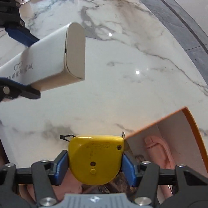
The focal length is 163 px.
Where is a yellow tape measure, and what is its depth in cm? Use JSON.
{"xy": [96, 161], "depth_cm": 13.4}
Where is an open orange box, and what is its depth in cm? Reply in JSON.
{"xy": [200, 141], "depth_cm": 25.3}
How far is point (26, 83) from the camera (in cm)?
16.9
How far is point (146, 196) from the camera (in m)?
0.060
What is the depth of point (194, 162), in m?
0.281
